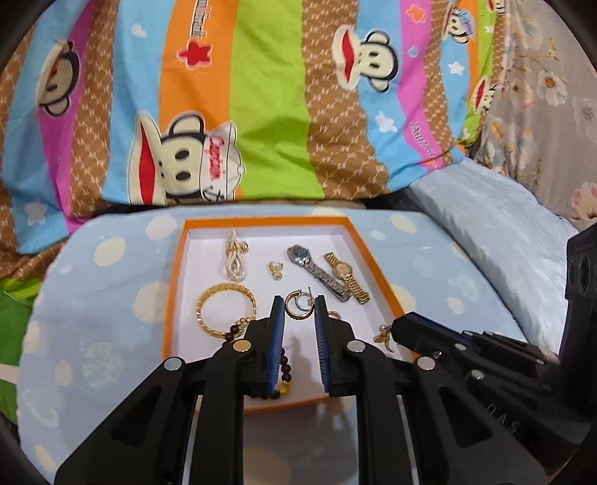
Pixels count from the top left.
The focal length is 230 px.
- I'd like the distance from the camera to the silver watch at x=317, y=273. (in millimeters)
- Around 249 mm
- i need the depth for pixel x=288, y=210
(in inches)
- Around 13.0 in
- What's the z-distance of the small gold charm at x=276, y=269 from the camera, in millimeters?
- Around 250 mm
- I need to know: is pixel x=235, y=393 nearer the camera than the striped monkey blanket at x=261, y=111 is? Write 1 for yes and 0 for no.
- 1
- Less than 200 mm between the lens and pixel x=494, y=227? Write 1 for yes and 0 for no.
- 0
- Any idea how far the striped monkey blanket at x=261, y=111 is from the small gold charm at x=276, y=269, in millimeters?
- Around 288 mm
